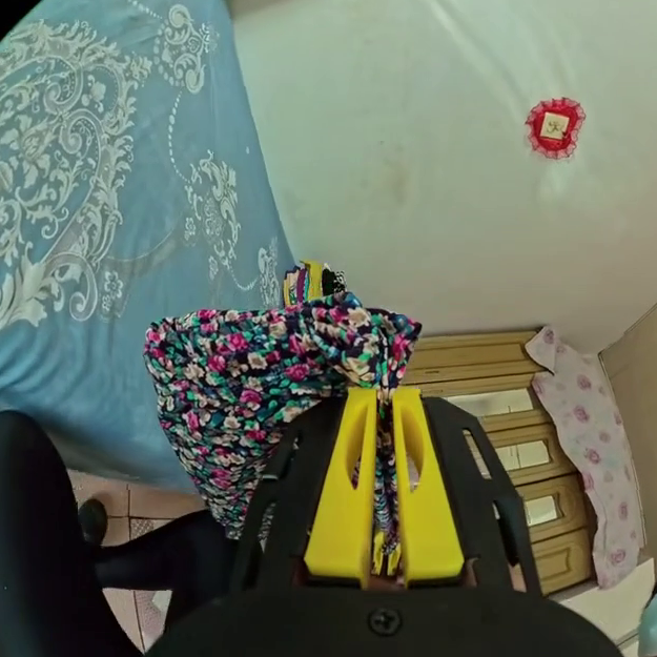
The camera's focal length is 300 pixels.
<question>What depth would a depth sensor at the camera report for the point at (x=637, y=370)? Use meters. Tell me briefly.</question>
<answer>Depth: 1.8 m.</answer>
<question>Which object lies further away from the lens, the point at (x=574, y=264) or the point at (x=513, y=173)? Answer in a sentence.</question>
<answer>The point at (x=574, y=264) is more distant.</answer>
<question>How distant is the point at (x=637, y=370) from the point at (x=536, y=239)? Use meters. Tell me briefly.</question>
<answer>About 1.9 m.</answer>
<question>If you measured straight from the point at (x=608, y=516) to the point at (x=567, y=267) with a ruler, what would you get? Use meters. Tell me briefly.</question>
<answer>Roughly 1.9 m in a straight line.</answer>
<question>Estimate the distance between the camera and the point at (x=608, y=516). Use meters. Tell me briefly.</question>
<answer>Around 1.2 m.</answer>
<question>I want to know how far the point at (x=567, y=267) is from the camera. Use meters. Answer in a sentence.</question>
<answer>The point at (x=567, y=267) sits about 1.6 m away.</answer>
